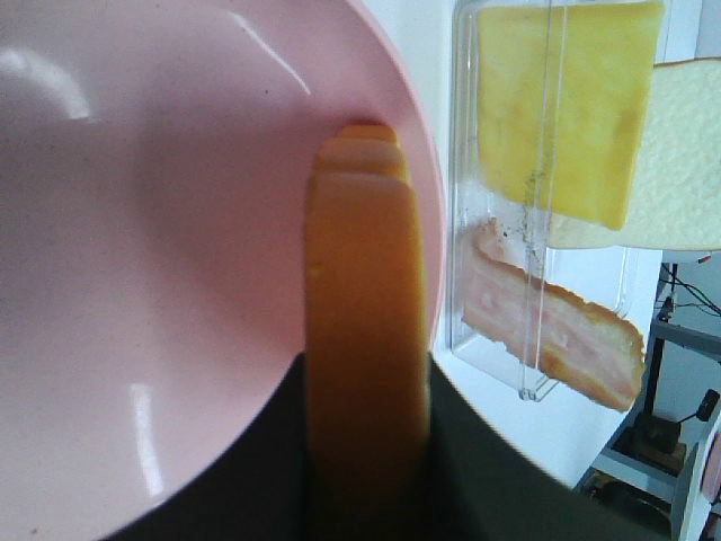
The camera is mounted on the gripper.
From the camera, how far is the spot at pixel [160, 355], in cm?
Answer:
16.5
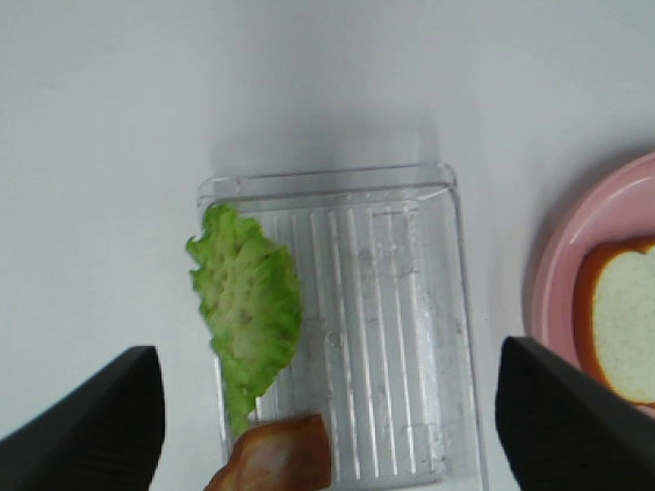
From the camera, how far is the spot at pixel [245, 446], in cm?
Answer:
32.0
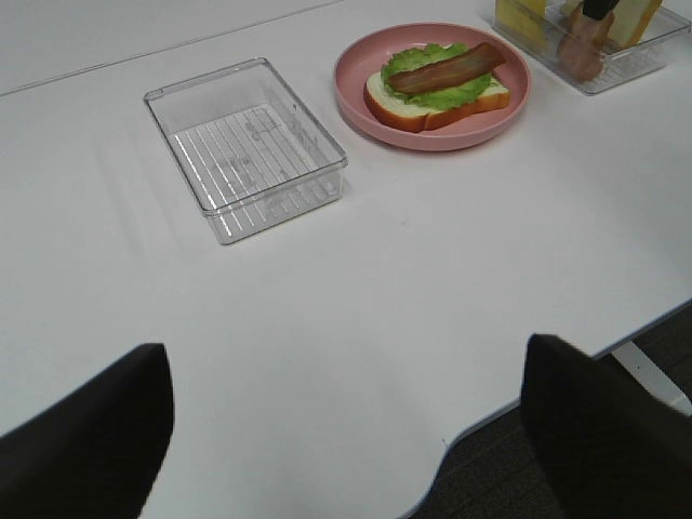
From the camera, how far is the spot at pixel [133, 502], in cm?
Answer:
10.0
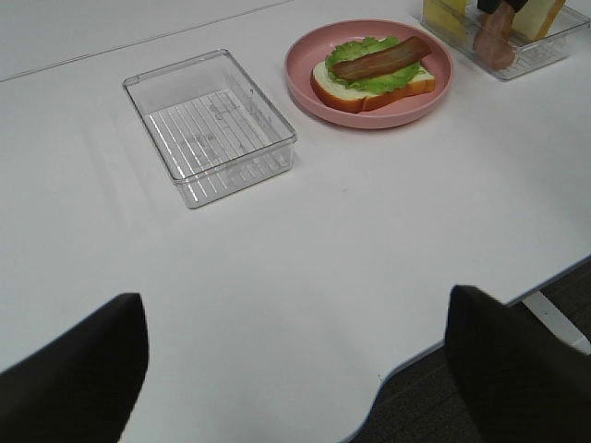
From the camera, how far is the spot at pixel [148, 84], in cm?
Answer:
54.6
